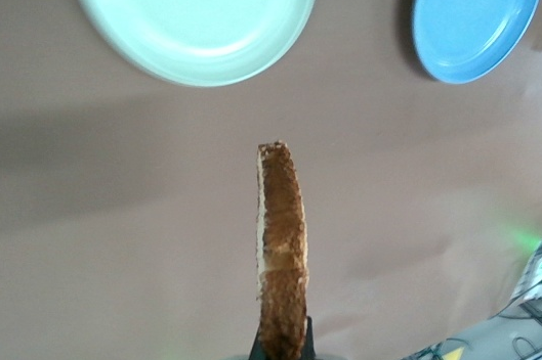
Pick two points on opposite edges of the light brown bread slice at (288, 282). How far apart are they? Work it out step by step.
Physical span ≈ 1.6 cm
Edge pixels: (259, 283), (307, 282)
Apparent span = √((307 - 259)² + (283 - 282)²) = 48 px
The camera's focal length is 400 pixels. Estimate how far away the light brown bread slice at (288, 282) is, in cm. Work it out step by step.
Depth = focal length · physical span / apparent span = 400 · 1.6 / 48 = 13.3 cm
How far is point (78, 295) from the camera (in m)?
0.467
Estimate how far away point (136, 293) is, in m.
0.504
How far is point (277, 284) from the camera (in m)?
0.128
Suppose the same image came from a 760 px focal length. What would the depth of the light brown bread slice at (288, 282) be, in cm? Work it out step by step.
Depth = focal length · physical span / apparent span = 760 · 1.6 / 48 = 25.3 cm
